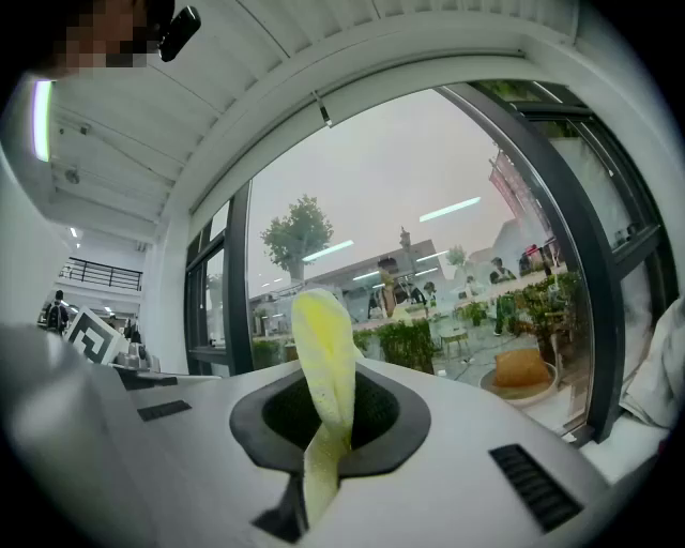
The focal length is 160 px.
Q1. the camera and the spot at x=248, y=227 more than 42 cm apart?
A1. yes

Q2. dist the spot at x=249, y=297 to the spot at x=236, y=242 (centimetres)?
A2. 36.8

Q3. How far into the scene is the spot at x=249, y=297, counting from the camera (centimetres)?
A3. 90.8

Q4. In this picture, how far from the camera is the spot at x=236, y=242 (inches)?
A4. 36.6

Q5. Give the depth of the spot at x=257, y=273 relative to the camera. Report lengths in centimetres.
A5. 94.7

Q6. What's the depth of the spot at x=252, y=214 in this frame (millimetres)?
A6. 1063

